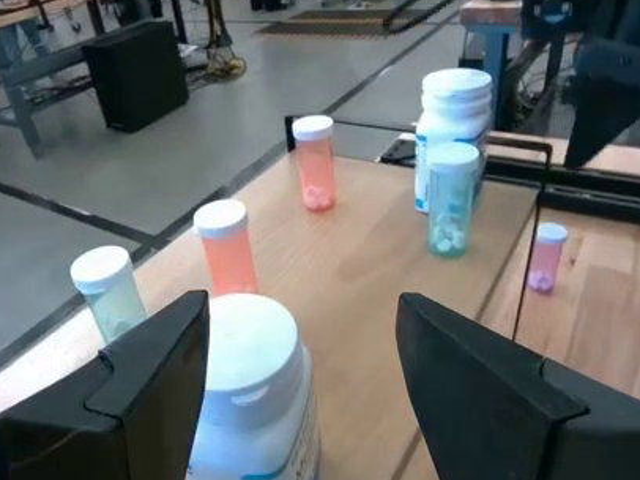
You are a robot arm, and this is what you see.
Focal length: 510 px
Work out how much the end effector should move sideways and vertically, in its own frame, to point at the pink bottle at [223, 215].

0.031 metres left / 0.023 metres down

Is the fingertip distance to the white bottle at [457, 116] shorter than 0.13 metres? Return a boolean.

False

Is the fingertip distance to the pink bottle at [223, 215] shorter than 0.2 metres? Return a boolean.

True

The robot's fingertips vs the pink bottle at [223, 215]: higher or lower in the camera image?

Lower

